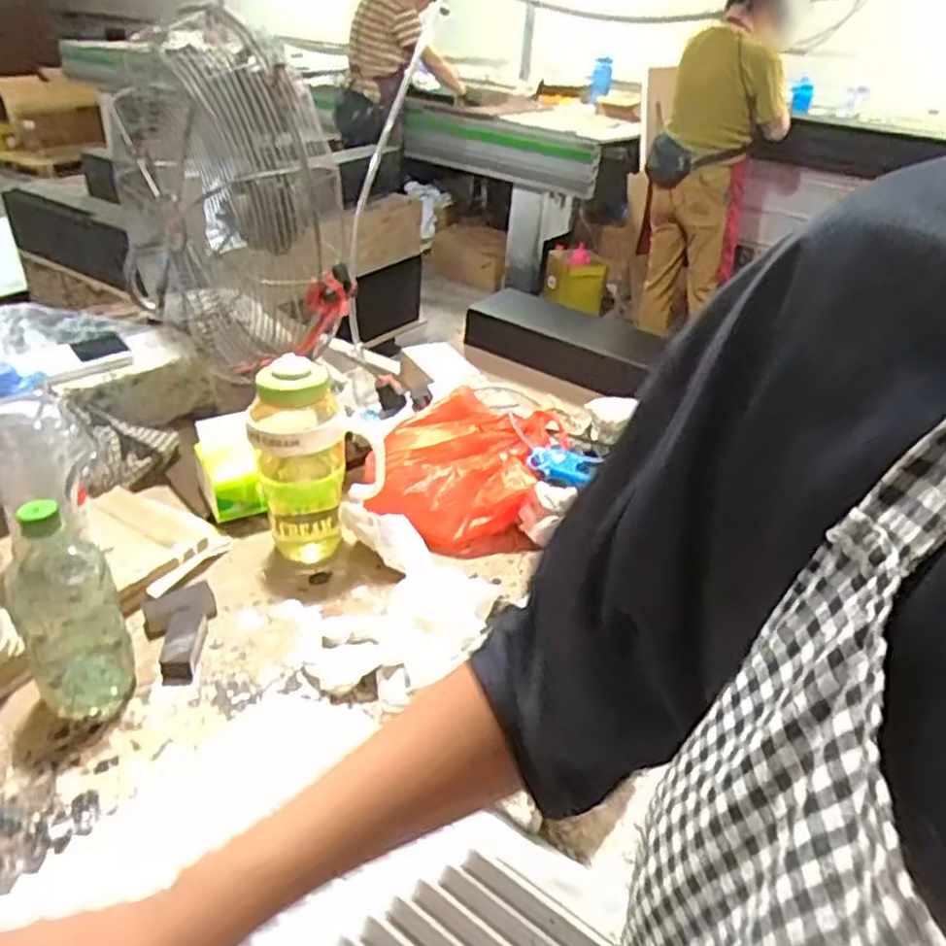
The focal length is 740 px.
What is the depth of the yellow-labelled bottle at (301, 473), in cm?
81.0
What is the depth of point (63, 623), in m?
0.59
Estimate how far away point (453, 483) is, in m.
0.88
